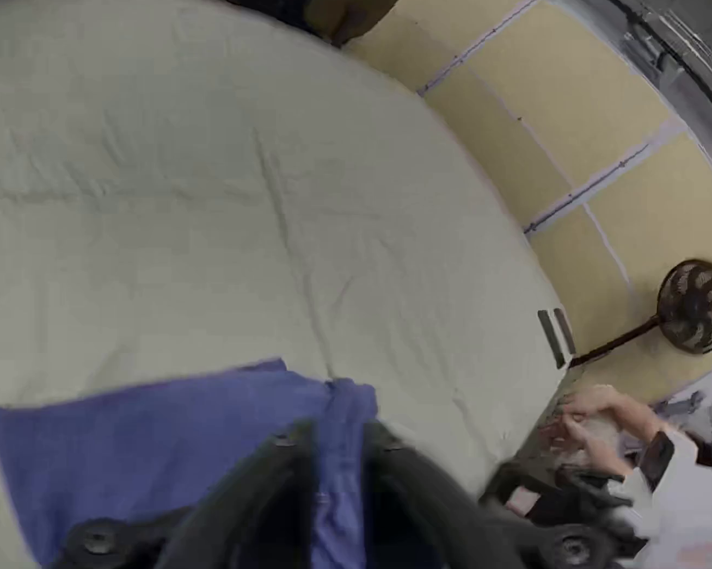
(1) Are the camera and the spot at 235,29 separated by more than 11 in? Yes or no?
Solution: Yes
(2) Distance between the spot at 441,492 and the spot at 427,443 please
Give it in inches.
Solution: 11.0 in
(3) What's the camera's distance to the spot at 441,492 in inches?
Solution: 2.5 in
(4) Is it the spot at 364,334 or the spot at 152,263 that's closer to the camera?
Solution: The spot at 152,263
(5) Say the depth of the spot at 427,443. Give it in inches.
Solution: 12.0 in
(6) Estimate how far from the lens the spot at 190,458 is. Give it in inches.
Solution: 6.7 in
